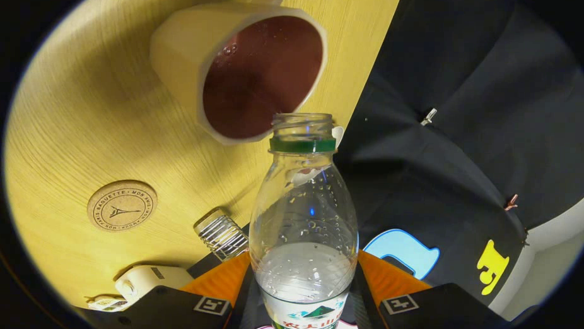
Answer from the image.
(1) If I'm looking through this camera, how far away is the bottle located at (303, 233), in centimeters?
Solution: 9.3
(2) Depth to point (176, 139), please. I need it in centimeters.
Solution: 20.2
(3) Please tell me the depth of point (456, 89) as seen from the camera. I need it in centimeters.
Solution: 58.9
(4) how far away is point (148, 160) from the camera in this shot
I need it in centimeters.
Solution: 18.5
